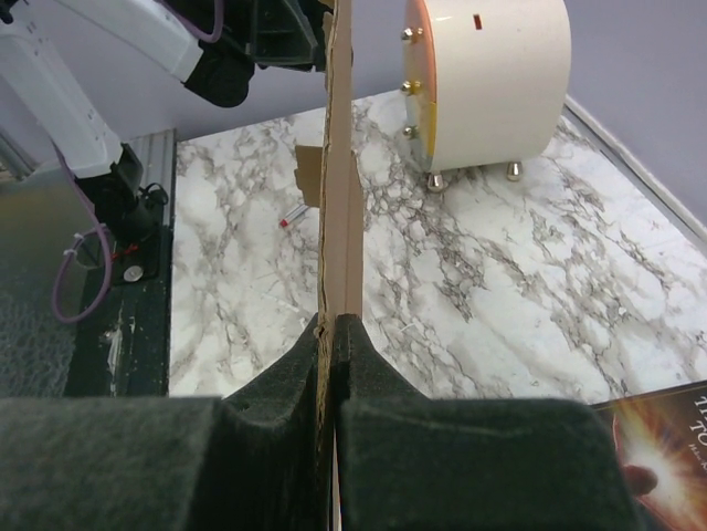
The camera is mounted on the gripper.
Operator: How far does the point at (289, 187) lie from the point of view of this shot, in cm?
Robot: About 73.4cm from the camera.
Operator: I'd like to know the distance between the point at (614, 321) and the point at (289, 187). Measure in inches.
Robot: ~20.2in
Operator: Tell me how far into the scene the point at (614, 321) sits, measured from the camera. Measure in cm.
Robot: Maybe 51.6cm.
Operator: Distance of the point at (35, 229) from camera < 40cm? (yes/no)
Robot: no
